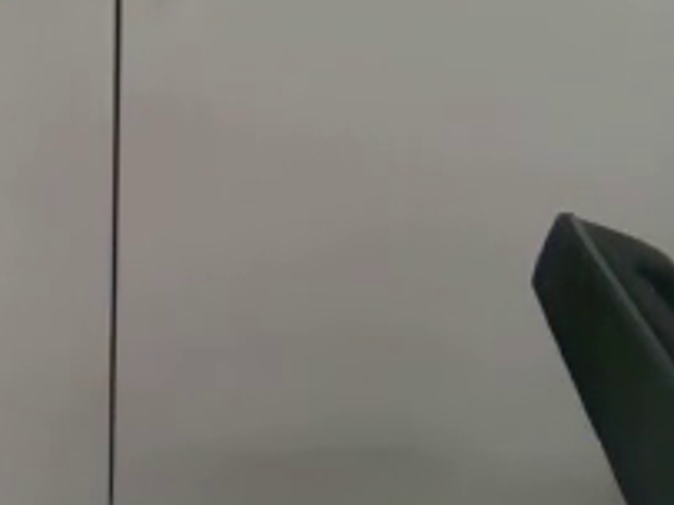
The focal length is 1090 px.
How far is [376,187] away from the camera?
1.722 feet

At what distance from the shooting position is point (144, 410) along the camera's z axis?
0.601 m

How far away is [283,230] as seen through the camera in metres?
0.533

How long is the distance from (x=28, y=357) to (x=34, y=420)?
2.00 inches

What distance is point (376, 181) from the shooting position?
522 millimetres

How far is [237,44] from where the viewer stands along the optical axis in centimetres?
46.3

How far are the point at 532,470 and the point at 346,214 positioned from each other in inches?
9.34

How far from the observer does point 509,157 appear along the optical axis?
526 mm

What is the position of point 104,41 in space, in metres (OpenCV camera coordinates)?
(-0.096, -0.088, 0.449)

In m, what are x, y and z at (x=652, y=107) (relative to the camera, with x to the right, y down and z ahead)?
(0.131, -0.062, 0.520)

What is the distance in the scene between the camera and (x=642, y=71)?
506mm

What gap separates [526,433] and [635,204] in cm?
16.6

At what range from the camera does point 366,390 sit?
0.616 metres

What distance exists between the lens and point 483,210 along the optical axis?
54.4 cm

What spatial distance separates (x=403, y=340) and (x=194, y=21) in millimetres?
220

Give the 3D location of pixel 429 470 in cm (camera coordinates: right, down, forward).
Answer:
(5.2, 12.9, 67.2)
